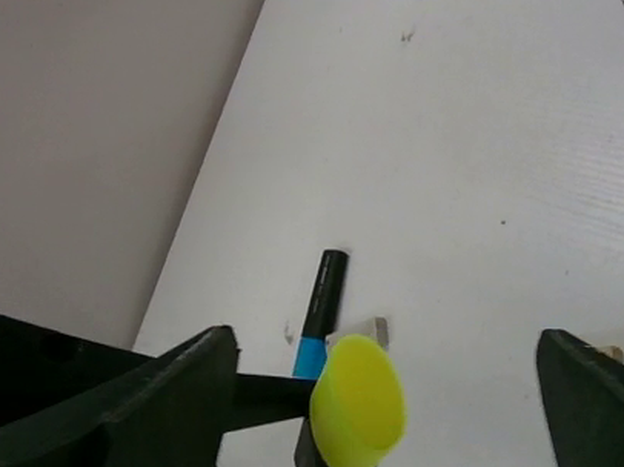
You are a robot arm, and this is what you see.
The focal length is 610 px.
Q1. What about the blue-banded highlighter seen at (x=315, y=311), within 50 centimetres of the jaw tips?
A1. Yes.

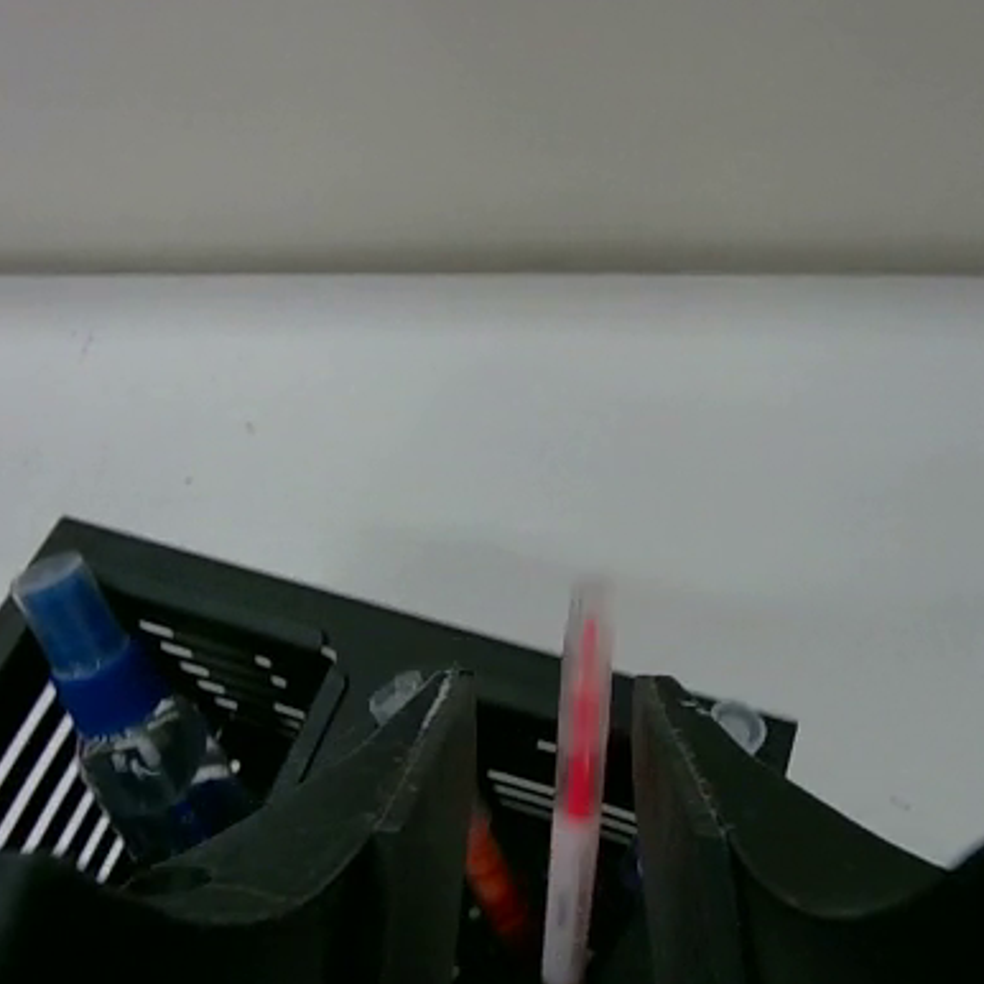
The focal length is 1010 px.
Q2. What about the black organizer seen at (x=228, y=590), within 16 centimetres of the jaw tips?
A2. Yes.

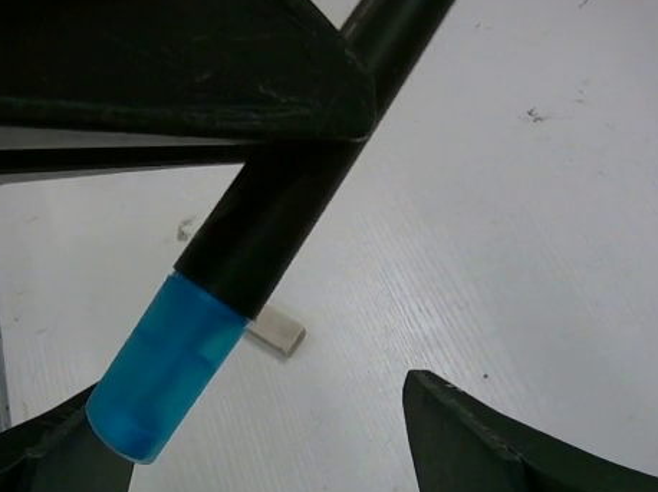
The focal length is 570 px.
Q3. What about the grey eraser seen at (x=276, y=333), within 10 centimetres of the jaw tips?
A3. No.

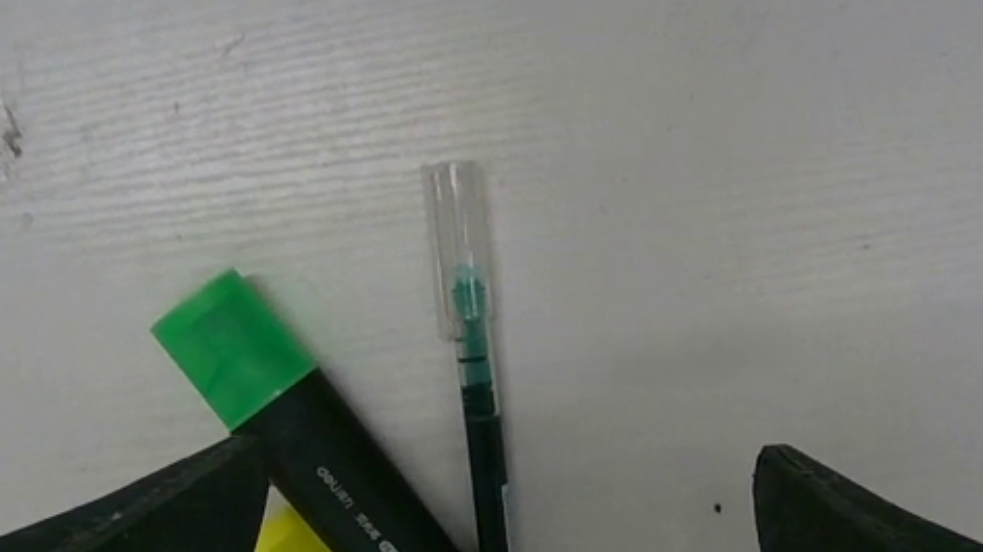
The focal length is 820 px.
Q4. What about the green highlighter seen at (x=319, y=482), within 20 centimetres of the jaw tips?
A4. Yes.

